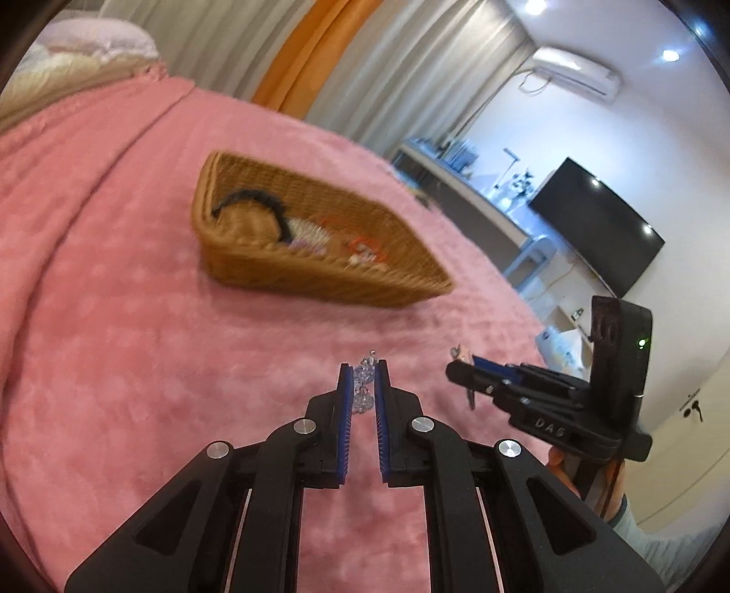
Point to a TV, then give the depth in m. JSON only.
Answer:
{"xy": [593, 228], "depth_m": 1.335}

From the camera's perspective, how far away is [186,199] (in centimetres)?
25.4

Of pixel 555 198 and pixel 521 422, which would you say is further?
pixel 555 198

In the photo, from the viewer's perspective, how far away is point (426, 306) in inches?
14.90

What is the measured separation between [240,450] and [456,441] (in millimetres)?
64

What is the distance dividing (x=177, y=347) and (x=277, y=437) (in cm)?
12.0

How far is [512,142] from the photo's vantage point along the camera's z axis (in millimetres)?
1829

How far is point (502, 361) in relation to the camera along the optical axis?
1.295 ft

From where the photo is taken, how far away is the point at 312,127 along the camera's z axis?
3.796 ft

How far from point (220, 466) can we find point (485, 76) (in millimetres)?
2941

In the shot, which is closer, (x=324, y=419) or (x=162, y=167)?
(x=324, y=419)

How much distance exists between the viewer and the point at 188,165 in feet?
1.015

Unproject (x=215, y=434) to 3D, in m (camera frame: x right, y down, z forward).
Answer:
(-0.083, 0.073, 0.127)

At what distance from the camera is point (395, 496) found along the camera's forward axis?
6.11 inches

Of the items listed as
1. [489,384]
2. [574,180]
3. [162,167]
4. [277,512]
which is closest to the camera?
[277,512]

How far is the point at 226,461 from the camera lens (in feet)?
0.199

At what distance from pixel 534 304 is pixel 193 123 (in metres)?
2.074

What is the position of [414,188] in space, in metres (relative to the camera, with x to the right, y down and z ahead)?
(0.228, -0.527, 1.214)

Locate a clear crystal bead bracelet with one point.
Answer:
(363, 386)
